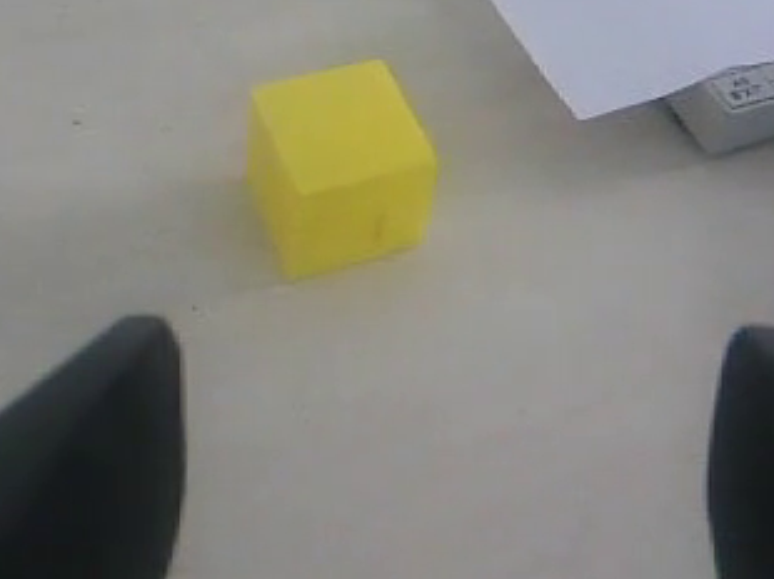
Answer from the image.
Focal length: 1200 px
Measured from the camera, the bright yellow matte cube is 48.3 cm away.
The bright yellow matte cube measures 7.8 cm across.
